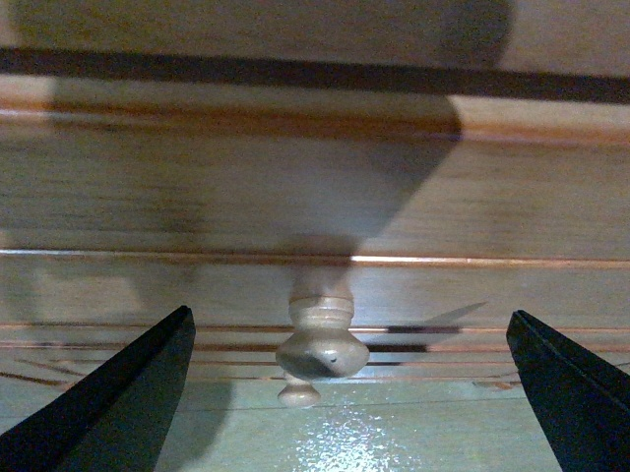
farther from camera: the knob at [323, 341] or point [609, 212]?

the knob at [323, 341]

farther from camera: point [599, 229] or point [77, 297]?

point [77, 297]

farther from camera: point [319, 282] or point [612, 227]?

point [319, 282]

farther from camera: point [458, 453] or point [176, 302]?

point [458, 453]

